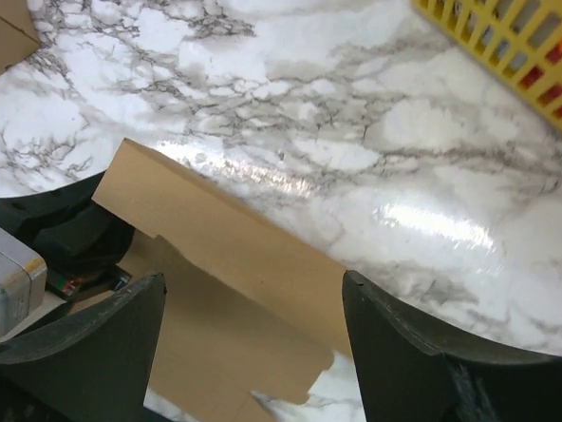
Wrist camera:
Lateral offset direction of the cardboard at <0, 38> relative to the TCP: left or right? left
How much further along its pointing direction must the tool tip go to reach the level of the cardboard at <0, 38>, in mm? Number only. 306
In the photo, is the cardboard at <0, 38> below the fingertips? no
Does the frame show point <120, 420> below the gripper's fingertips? yes
